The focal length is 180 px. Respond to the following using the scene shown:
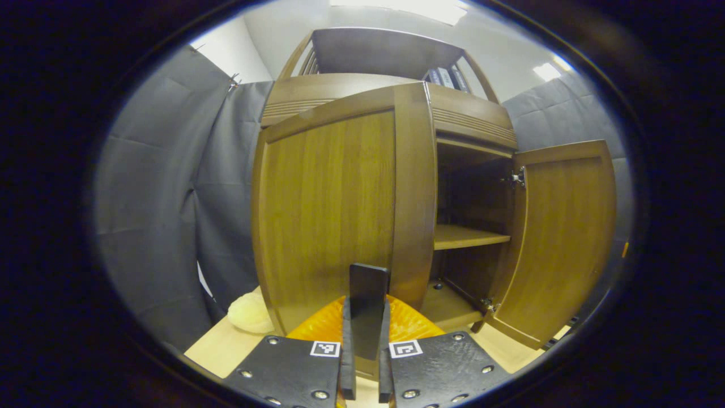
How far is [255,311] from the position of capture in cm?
39.4

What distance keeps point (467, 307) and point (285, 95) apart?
0.825 meters

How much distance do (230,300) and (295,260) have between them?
3.270 feet

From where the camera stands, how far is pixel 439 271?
713 mm

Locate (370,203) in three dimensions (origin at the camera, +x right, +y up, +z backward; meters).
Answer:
(0.008, 0.004, -0.163)

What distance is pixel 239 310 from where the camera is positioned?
37.0 centimetres

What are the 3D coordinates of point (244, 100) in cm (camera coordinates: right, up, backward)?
(-68.4, 70.8, -72.1)

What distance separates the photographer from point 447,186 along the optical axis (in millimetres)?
651

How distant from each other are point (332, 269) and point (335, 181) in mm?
103

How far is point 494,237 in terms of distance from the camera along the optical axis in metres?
0.342

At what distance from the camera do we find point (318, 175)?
181mm

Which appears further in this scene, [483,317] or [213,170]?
[213,170]

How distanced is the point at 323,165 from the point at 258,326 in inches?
22.54

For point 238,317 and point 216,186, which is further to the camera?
point 216,186

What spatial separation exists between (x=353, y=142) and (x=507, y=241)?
0.435 metres

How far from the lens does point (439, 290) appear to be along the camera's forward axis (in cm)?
59.7

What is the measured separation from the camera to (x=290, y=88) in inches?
10.88

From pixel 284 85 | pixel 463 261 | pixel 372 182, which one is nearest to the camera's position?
pixel 372 182

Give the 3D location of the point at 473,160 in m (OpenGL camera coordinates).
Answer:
(0.304, 0.144, -0.411)

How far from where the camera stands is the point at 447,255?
0.682 metres

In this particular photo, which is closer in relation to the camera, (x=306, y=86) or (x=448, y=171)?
(x=306, y=86)

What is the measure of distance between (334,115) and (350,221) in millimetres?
128

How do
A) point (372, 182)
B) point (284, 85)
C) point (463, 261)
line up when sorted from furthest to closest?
1. point (463, 261)
2. point (284, 85)
3. point (372, 182)
